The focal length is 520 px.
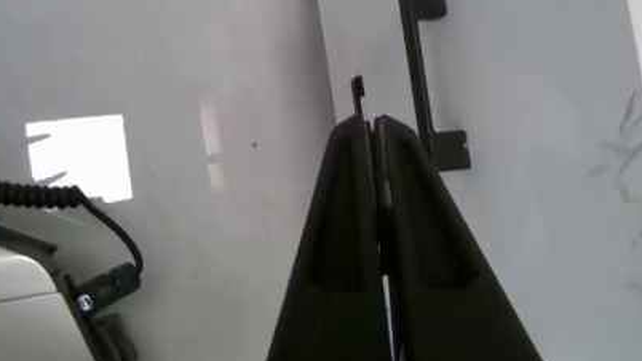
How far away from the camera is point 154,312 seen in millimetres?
613

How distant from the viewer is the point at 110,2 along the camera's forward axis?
0.588 metres

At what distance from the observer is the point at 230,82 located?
0.626m

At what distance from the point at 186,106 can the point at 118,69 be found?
0.284ft

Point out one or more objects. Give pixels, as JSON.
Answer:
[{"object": "black handle", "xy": [422, 66]}]

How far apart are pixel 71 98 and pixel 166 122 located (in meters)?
0.105

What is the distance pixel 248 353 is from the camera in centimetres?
63.1

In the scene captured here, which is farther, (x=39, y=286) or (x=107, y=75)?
(x=107, y=75)

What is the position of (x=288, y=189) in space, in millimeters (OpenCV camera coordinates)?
(-40, 11, 627)

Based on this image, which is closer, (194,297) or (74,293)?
(74,293)

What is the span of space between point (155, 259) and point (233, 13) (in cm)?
30.7

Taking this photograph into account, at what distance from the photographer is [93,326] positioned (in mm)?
424

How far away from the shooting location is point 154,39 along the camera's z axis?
0.606 metres

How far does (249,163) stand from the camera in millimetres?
621

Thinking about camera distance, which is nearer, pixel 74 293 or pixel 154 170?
pixel 74 293

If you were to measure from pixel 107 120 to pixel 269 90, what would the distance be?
0.613 feet

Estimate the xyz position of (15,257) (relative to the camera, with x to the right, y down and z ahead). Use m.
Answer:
(-0.223, 0.056, 0.385)

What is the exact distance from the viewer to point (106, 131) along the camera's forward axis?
1.921ft
